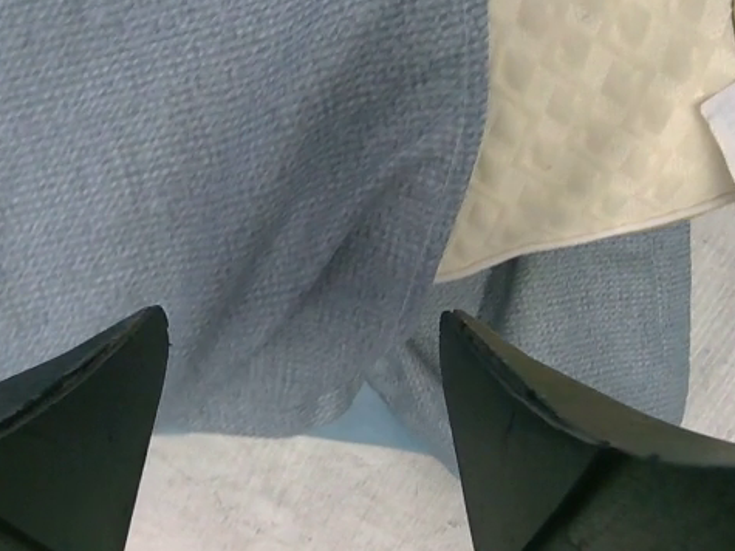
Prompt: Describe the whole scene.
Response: A wrinkled blue-grey textured cloth covers much of the view, with a cream fabric with a raised checkered pattern at the upper right. Both lie on a pale surface, and part of a white item shows at the right edge. Dark gripper fingers reach in from the bottom left and bottom right.

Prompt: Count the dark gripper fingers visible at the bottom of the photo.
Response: There are two dark gripper fingers.

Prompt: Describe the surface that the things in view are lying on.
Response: They are lying on a pale, off-white surface with a slightly mottled look.

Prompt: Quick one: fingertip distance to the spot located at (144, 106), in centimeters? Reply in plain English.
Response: Close to 7.8 cm.

